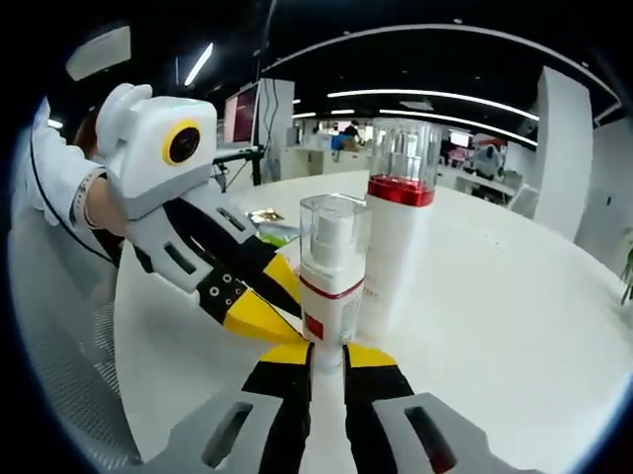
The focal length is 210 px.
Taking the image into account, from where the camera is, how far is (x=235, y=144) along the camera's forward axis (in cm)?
68.6

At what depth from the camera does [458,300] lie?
0.685ft

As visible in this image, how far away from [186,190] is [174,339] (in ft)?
0.447

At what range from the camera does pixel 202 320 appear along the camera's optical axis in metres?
0.169

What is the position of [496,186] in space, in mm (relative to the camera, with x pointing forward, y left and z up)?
(1790, -1949, 712)

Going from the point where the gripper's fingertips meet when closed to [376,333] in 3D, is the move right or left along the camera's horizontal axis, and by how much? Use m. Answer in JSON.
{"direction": "right", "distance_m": 0.028}

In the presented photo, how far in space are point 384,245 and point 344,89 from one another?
5700 millimetres

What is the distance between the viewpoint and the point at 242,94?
59.7cm

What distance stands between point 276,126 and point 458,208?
14.869 ft

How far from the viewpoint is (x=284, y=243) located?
30.6 centimetres

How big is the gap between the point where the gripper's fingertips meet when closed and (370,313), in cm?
3.3

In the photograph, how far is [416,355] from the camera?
0.149m

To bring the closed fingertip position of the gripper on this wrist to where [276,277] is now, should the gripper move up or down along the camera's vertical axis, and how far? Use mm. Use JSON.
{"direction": "up", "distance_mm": 34}

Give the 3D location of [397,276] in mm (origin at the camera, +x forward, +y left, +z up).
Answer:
(131, -44, -19)

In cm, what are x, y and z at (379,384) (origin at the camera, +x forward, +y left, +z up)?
(6.7, -1.9, -5.4)

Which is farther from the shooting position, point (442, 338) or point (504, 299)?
point (504, 299)

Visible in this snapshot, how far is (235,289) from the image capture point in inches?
4.42

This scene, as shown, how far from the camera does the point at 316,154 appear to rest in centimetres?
371.0

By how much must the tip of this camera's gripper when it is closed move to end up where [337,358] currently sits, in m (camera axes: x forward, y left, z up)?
(-0.001, 0.006, -0.020)

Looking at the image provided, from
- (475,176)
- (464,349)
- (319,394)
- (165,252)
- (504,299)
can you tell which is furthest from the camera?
(475,176)

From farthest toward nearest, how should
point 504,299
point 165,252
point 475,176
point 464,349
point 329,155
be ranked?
point 329,155 → point 475,176 → point 504,299 → point 464,349 → point 165,252

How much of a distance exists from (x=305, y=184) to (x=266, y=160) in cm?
402.5

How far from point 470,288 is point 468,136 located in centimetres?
570.1

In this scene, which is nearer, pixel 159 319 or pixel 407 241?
pixel 407 241

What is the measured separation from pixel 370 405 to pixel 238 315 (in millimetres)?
82

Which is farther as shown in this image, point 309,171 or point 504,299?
point 309,171

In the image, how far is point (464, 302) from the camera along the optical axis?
0.205 metres
